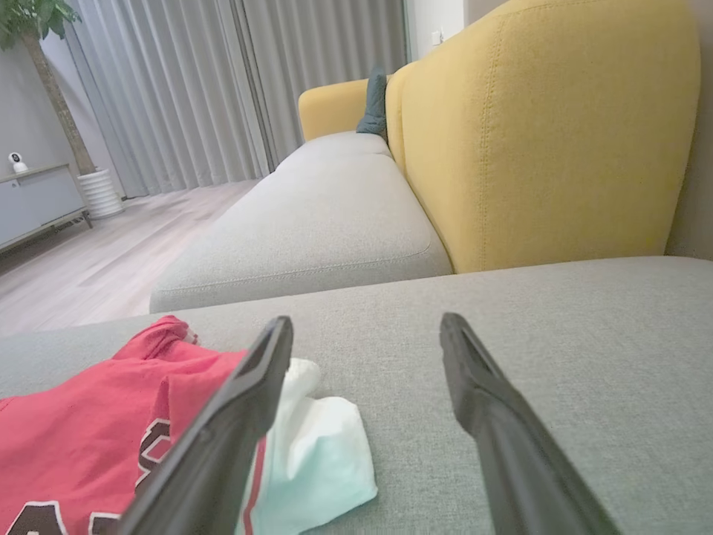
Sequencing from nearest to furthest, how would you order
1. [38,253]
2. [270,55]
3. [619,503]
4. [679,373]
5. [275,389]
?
[275,389], [619,503], [679,373], [38,253], [270,55]

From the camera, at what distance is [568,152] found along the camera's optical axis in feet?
1.577

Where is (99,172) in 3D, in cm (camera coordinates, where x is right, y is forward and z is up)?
(-211.3, 304.7, 77.6)

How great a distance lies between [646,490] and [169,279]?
0.702m

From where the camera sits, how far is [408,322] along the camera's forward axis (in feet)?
1.133

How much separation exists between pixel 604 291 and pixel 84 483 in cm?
45.2

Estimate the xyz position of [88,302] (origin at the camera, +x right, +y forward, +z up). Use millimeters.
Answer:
(-1121, 1515, -145)

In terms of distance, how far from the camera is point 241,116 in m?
3.566

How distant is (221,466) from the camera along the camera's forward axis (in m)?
0.063

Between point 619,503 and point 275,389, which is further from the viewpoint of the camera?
point 619,503

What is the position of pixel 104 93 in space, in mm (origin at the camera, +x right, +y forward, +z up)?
(-2357, 3500, 1627)

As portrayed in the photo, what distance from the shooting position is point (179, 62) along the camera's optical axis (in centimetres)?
340.3

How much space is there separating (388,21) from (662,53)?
340.3cm

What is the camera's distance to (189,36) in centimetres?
332.0

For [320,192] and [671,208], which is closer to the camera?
[671,208]

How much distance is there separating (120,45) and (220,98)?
0.947 m

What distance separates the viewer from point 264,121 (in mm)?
3592

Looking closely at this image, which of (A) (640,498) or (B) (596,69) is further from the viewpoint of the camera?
(B) (596,69)

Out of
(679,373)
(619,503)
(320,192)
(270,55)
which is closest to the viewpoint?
(619,503)

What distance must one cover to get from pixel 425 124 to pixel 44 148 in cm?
337.4

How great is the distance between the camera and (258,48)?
3.358m

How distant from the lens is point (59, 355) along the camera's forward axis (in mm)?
406

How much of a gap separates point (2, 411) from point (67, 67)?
423.1 cm
